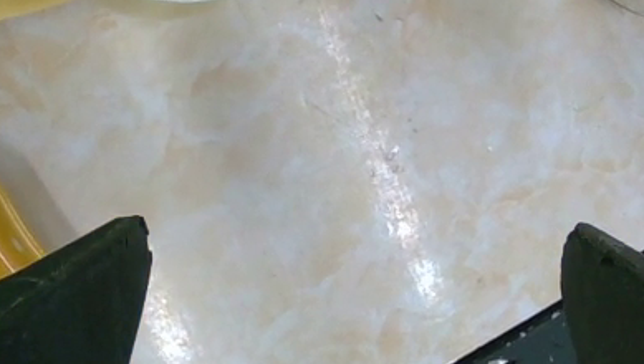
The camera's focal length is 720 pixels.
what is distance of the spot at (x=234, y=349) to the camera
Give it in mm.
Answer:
Around 332 mm.
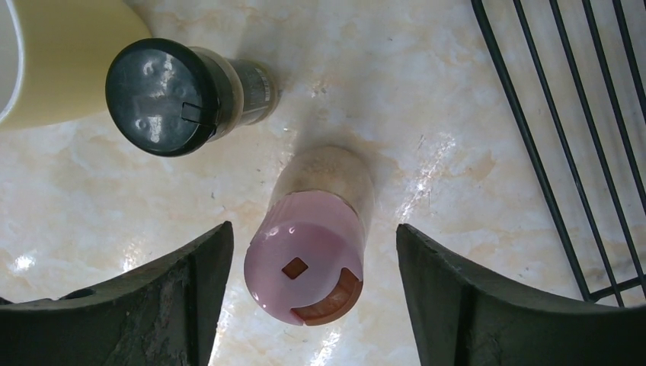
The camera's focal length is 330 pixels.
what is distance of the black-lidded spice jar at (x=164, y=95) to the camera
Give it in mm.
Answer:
Around 112 mm.
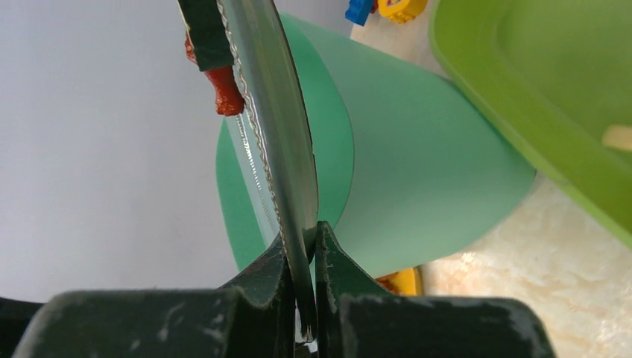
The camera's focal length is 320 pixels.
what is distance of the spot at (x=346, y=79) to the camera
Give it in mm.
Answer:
Around 191 mm.
